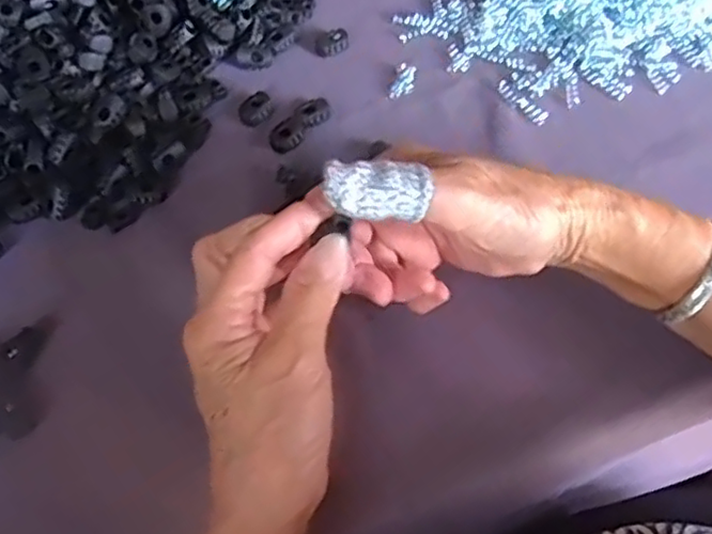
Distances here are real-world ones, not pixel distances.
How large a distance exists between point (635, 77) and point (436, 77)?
0.420 ft

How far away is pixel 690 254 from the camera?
295mm

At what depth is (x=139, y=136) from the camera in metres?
0.38

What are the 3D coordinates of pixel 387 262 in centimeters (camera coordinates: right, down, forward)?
(1.6, -0.2, 34.0)

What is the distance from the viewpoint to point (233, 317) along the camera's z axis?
10.77 inches

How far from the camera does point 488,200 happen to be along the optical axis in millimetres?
277

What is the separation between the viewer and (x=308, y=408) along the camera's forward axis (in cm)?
26.7

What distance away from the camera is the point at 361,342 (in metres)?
0.36

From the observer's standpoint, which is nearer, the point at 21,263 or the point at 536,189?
the point at 536,189

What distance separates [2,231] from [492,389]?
277mm

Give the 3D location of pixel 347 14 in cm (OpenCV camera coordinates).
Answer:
(-0.5, -16.9, 45.0)

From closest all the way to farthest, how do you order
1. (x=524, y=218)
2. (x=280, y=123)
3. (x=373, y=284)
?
1. (x=524, y=218)
2. (x=373, y=284)
3. (x=280, y=123)

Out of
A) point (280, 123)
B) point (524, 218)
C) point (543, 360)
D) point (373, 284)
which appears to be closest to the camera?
point (524, 218)

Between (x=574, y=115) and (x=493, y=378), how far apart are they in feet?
0.58

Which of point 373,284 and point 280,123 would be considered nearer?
point 373,284

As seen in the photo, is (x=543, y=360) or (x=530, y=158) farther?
(x=530, y=158)

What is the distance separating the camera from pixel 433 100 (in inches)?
16.67

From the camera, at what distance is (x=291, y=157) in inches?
15.40

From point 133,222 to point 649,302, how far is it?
0.27 m

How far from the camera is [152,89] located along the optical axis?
400 mm

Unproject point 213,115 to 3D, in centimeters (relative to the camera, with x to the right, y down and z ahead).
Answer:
(-8.6, -9.1, 40.5)

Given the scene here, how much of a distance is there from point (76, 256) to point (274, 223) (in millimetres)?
143

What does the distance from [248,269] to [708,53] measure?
35.1 centimetres
